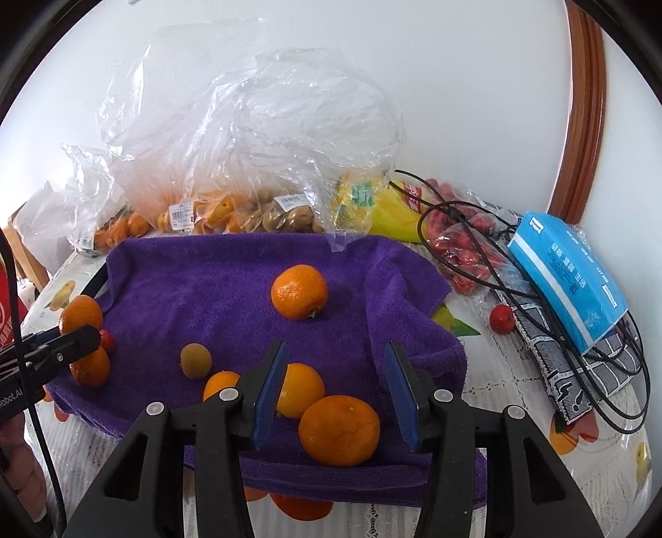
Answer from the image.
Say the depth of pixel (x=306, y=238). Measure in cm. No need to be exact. 24
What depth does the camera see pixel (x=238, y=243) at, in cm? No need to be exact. 24
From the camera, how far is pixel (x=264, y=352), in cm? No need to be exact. 18
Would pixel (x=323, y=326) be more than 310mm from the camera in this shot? no
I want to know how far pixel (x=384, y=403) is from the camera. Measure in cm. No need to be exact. 15
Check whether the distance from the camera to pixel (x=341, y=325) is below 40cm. yes
